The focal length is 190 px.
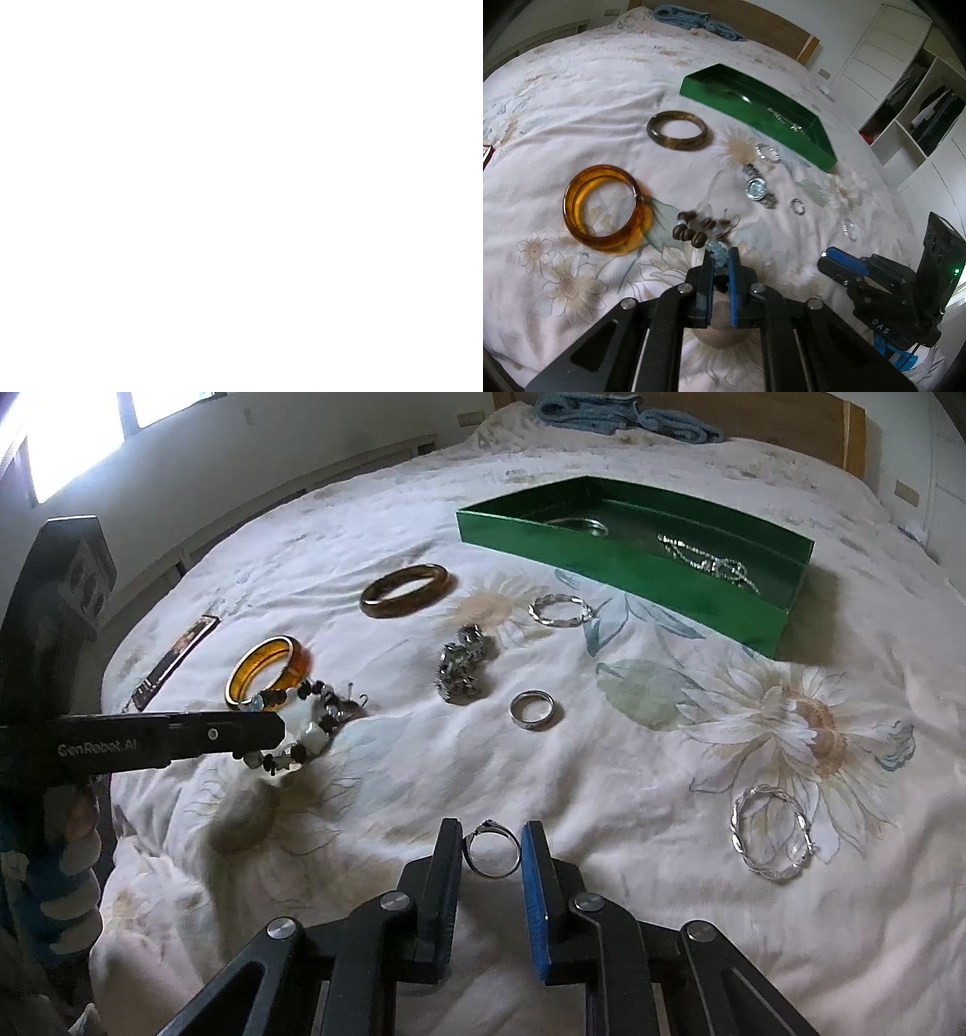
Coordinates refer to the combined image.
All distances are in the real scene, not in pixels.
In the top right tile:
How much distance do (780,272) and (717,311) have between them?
0.071 metres

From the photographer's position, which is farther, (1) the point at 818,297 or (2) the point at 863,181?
(2) the point at 863,181

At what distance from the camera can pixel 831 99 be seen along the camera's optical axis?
167.1cm

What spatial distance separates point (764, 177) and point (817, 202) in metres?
0.088

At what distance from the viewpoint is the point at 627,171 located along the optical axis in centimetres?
15.8

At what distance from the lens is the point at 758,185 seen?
7.95 inches

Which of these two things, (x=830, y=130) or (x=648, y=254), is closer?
(x=648, y=254)

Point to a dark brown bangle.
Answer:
(678,130)

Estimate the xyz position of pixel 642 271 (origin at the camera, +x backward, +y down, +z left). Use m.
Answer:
(-0.122, 0.051, 0.059)

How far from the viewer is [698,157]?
0.651 ft

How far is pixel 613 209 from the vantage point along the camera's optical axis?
0.452 feet

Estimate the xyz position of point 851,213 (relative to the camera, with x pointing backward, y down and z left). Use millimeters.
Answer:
(-263, 18, -221)

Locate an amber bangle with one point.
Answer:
[604,208]

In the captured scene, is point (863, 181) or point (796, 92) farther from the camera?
point (796, 92)

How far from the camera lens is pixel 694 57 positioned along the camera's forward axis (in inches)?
17.82

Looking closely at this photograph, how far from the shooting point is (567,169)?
0.430 ft

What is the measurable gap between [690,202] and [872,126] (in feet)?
6.726

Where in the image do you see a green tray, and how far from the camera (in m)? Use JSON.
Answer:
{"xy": [713, 90], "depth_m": 0.251}

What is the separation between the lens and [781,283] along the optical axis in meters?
0.150

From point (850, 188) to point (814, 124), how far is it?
21.0 centimetres
